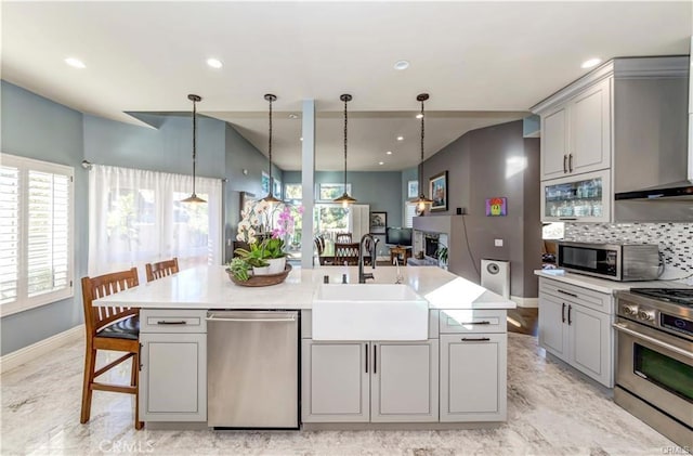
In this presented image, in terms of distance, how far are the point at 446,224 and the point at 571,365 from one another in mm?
3119

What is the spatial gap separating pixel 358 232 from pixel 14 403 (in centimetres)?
730

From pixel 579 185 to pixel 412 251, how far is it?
5374 mm

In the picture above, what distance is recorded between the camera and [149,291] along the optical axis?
202cm

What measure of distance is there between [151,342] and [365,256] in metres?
3.20

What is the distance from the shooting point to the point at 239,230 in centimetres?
223

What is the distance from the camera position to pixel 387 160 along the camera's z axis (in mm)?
7387

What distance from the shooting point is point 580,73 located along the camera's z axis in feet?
8.02

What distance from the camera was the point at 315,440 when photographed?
1806 mm

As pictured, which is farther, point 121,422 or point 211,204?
point 211,204

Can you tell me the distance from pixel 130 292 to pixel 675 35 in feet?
13.6

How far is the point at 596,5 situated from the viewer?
5.59ft

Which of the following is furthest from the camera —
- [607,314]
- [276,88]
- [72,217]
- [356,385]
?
[72,217]

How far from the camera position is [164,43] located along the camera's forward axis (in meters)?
2.07

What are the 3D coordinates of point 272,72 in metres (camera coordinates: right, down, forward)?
(-0.64, -1.34, 2.47)

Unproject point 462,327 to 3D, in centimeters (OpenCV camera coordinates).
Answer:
(74, 63, 182)

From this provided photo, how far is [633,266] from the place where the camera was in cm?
232

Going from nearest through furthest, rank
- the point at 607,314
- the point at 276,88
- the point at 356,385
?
the point at 356,385, the point at 607,314, the point at 276,88

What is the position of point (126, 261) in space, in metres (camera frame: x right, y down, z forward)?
(-2.82, 0.43, 3.68)

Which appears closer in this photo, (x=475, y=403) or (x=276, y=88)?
(x=475, y=403)

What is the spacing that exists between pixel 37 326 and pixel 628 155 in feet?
18.6

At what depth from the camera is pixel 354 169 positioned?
337 inches

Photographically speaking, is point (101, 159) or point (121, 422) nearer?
point (121, 422)
